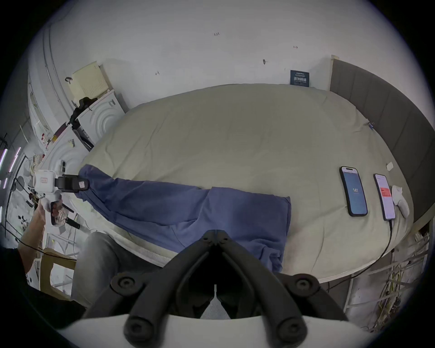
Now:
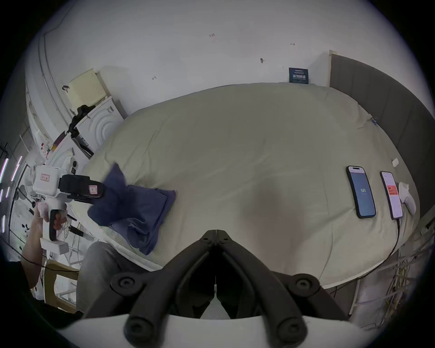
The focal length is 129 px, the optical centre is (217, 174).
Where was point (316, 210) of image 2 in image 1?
[308, 206]
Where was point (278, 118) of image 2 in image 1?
[276, 118]
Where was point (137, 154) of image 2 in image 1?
[138, 147]
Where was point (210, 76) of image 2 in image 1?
[213, 74]
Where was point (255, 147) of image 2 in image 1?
[253, 145]
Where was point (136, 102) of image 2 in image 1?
[138, 97]
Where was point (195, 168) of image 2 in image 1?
[195, 163]
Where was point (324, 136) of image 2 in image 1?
[320, 138]
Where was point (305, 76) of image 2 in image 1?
[306, 79]
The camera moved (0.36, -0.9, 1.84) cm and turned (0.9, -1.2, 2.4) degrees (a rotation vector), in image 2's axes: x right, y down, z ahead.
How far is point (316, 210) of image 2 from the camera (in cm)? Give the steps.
Match in image 1: (308, 206)
Lens distortion: too large to triangulate
Estimated depth ~ 21.4 cm
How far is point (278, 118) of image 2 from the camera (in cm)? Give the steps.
Match in image 1: (276, 118)
Lens distortion: too large to triangulate
Estimated depth ~ 42.6 cm
